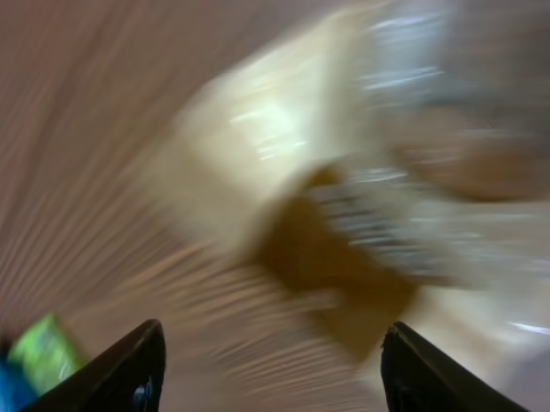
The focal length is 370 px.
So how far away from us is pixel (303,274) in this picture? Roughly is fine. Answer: Its depth is about 19cm.
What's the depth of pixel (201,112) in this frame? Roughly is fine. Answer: About 17cm from the camera.
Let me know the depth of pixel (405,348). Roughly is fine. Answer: Maybe 8cm.
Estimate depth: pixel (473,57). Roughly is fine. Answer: About 12cm.
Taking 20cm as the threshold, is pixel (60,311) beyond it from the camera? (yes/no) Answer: yes
